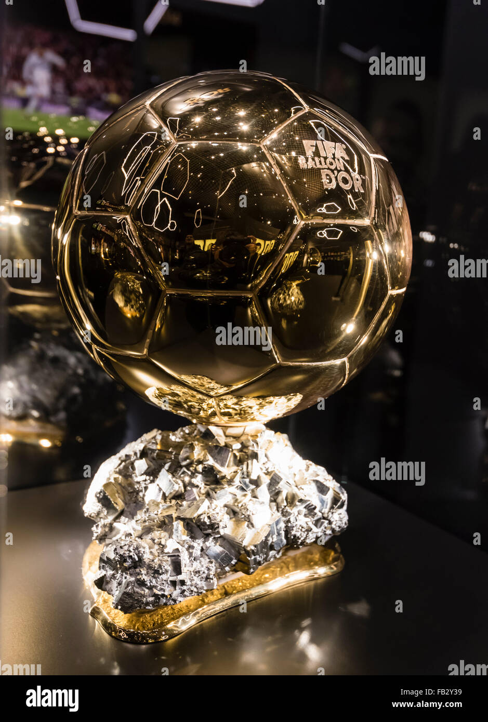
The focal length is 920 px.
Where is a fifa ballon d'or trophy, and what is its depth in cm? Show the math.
Pixel: (222, 331)
Edges: (191, 625), (252, 75)
Size in pixels = sqrt((252 - 191)^2 + (625 - 75)^2) = 553 px
True size: about 31.4 cm
Depth = focal length * true size / size in pixels = 920 * 31.4 / 553 = 52.2 cm
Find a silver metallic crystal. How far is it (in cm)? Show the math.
Pixel: (203, 510)
Edges: (94, 536), (330, 478)
Size in pixels = sqrt((330 - 94)^2 + (536 - 478)^2) = 243 px
True size: about 15.7 cm
Depth = focal length * true size / size in pixels = 920 * 15.7 / 243 = 59.4 cm
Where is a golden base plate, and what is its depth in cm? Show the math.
Pixel: (212, 598)
Edges: (95, 617), (342, 563)
Size in pixels = sqrt((342 - 95)^2 + (617 - 563)^2) = 253 px
True size: about 16.0 cm
Depth = focal length * true size / size in pixels = 920 * 16.0 / 253 = 58.2 cm
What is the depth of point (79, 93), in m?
0.715
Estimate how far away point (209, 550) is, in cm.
56.7
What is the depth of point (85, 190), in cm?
52.2
